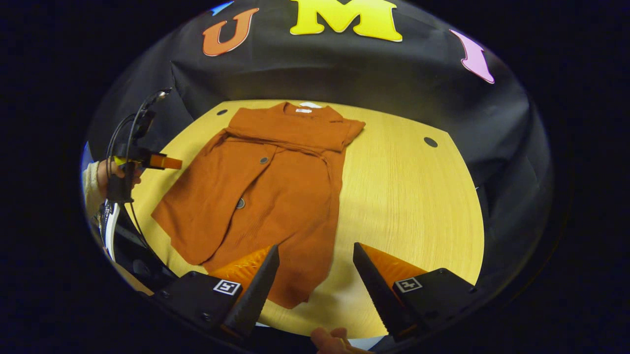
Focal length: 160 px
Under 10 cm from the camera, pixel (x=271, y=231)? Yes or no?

no

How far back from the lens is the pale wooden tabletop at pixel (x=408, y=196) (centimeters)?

approx. 28 cm

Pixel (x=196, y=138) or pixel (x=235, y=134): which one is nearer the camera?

pixel (x=235, y=134)

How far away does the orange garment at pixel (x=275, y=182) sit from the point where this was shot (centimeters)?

approx. 29 cm

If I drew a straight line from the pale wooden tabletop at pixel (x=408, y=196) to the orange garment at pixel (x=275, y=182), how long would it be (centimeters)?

approx. 27 cm

